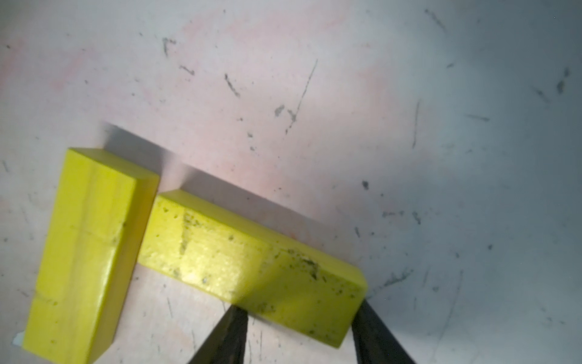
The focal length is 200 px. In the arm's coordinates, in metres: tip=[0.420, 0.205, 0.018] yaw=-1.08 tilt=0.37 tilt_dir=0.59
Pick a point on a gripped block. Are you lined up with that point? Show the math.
Gripped block: at (252, 264)
Where the gripper would land: (294, 305)
Offset right in the image ≈ -0.016 m
Offset up in the image ≈ 0.025 m
Image right, in the arm's axes = (cos(yaw), sin(yaw)) = (cos(-1.08), sin(-1.08)) = (0.471, -0.882)
Image up, in the arm's axes = (-sin(yaw), cos(yaw)) = (0.882, 0.471)
Move = offset right * image right + offset up * image up = -0.016 * (0.471, -0.882) + 0.025 * (0.882, 0.471) = (0.015, 0.026) m
Goal = tip + move = (0.420, 0.205) + (0.015, 0.026) = (0.435, 0.231) m
Length of the move = sqrt(0.015^2 + 0.026^2) = 0.030 m
Lined up (within 0.02 m)? 0.030 >= 0.02, so no
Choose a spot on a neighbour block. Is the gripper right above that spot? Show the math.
Neighbour block: at (85, 252)
Where the gripper would land: (294, 305)
Offset right in the image ≈ -0.087 m
Offset up in the image ≈ 0.027 m
Image right, in the arm's axes = (cos(yaw), sin(yaw)) = (cos(-1.08), sin(-1.08)) = (0.471, -0.882)
Image up, in the arm's axes = (-sin(yaw), cos(yaw)) = (0.882, 0.471)
Move = offset right * image right + offset up * image up = -0.087 * (0.471, -0.882) + 0.027 * (0.882, 0.471) = (-0.017, 0.089) m
Goal = tip + move = (0.420, 0.205) + (-0.017, 0.089) = (0.403, 0.294) m
Length of the move = sqrt((-0.017)^2 + 0.089^2) = 0.091 m
Lined up (within 0.02 m)? 0.091 >= 0.02, so no
